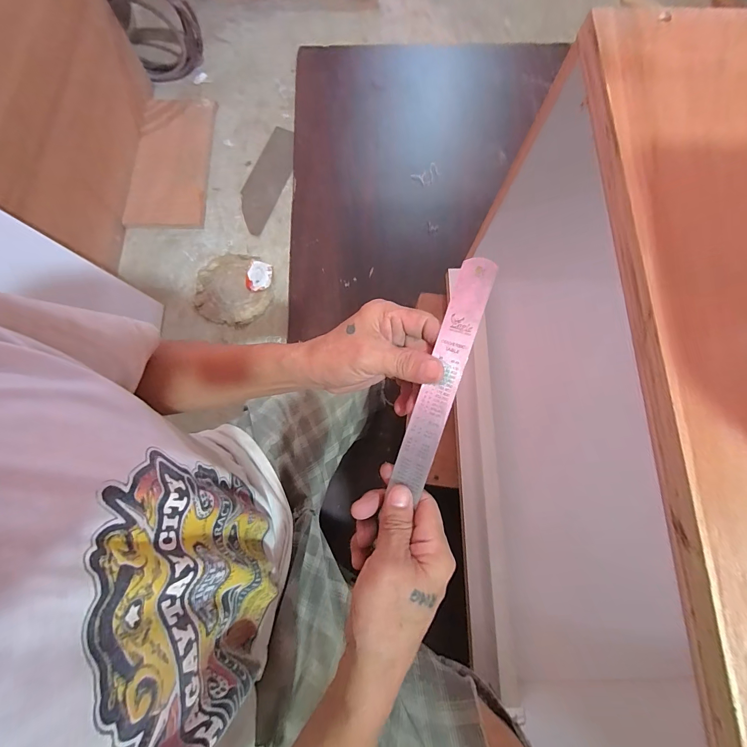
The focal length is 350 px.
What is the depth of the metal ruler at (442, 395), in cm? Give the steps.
Edges: (482, 257), (405, 486)
True span ≈ 18.6 cm
Span in pixels = √((482 − 405)² + (486 − 257)²) = 242 px
Depth = focal length × true span / span in pixels = 350 × 18.6 / 242 = 26.9 cm
